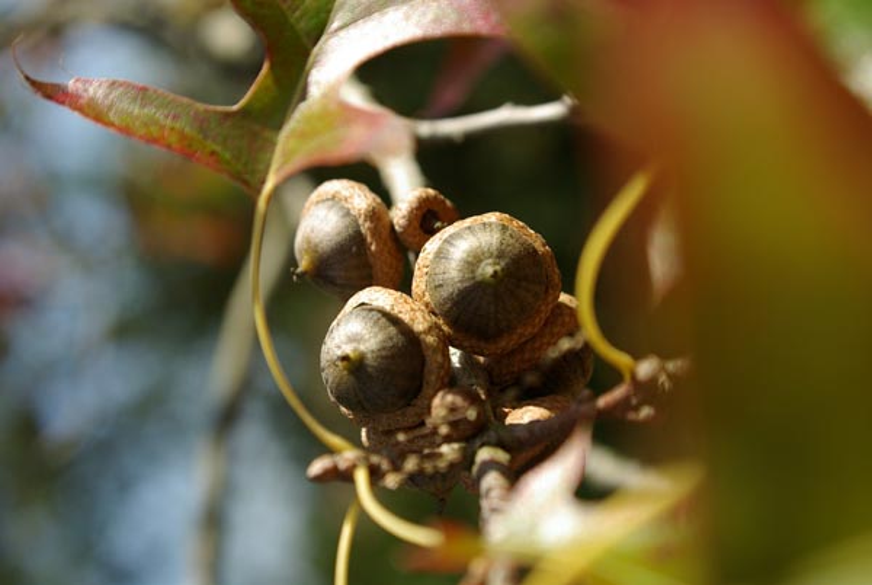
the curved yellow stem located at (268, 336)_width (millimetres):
1
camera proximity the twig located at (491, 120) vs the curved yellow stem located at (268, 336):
curved yellow stem
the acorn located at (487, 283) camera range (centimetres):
15
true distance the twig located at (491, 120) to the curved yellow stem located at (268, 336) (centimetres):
6
